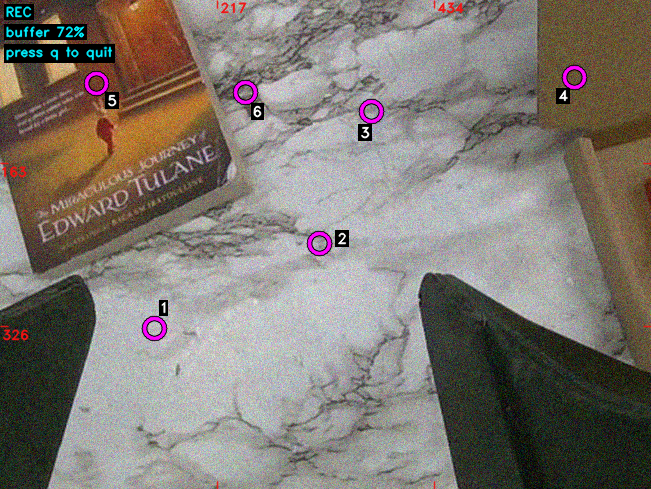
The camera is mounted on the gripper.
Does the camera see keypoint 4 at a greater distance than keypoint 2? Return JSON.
{"result": false}
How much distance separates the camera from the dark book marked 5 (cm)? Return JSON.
{"result_cm": 31.3}
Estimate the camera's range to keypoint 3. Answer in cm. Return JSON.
{"result_cm": 31.3}
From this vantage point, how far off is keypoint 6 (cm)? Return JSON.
{"result_cm": 32.2}
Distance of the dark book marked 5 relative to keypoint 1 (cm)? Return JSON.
{"result_cm": 14.0}
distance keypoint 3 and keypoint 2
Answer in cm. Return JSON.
{"result_cm": 7.7}
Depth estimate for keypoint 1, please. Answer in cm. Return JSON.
{"result_cm": 30.6}
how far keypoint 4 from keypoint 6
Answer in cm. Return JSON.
{"result_cm": 16.9}
